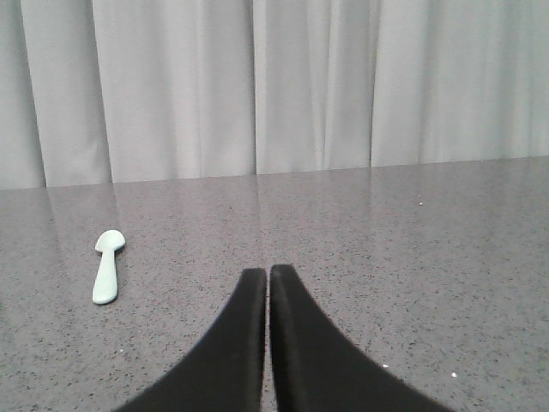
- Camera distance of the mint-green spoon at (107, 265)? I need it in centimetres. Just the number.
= 45
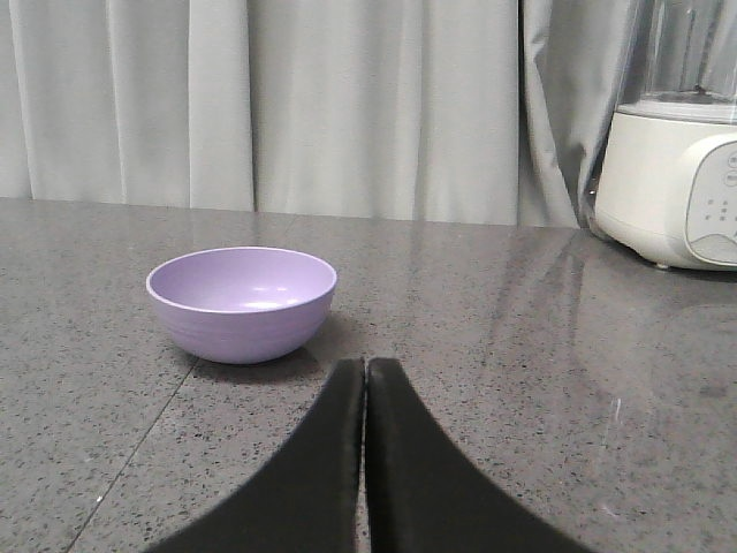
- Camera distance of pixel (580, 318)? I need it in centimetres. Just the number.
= 52
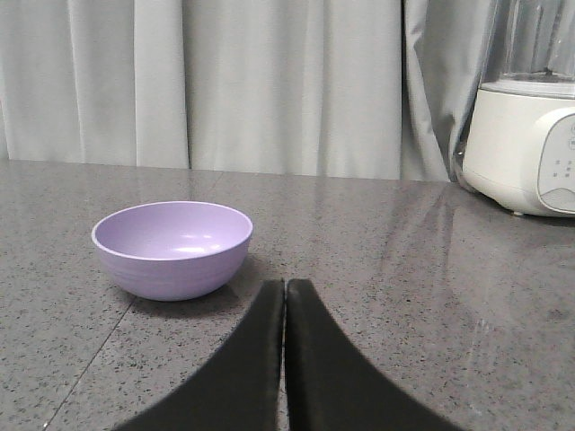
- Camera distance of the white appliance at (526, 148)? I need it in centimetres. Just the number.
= 59
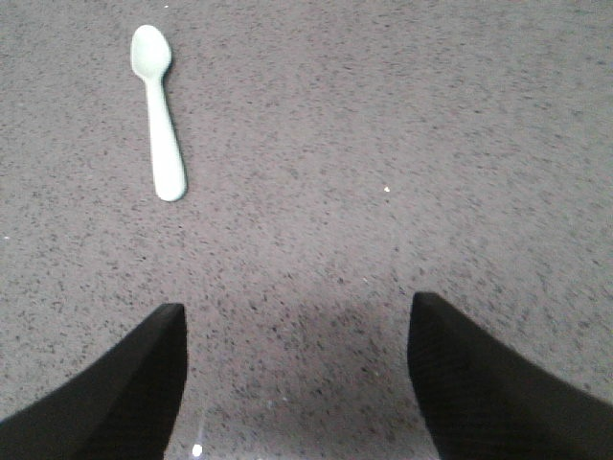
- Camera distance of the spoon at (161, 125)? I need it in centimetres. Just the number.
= 36
